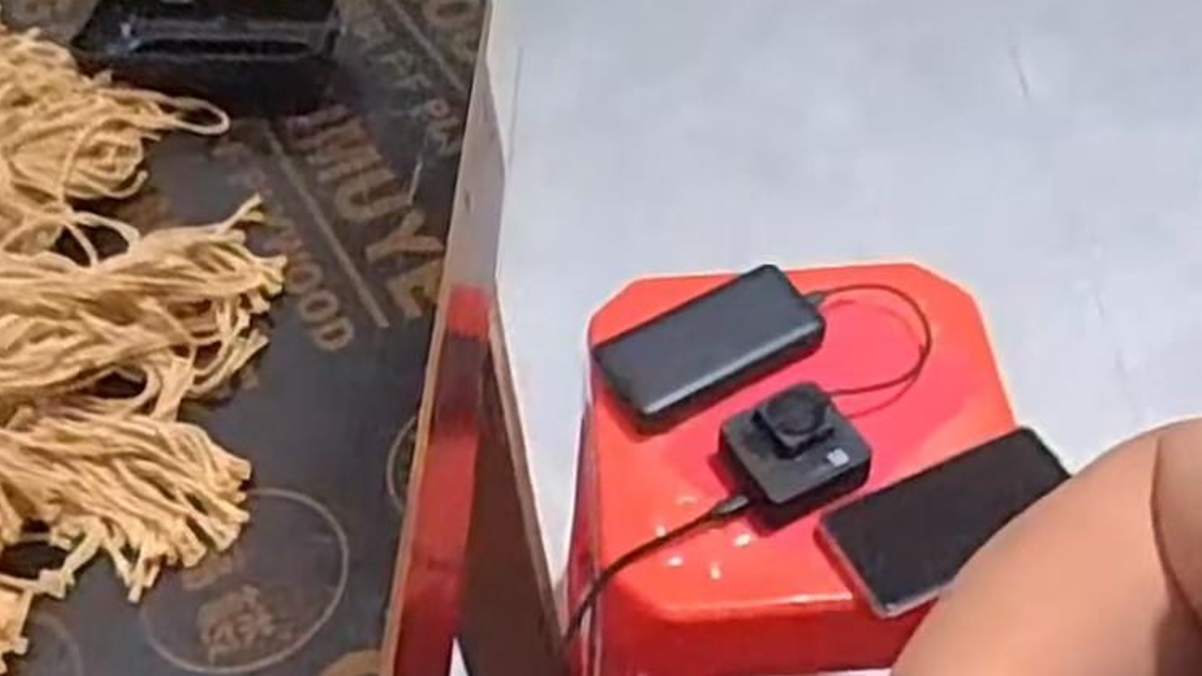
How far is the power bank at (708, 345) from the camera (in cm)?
87.1
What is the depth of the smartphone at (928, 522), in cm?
77.8
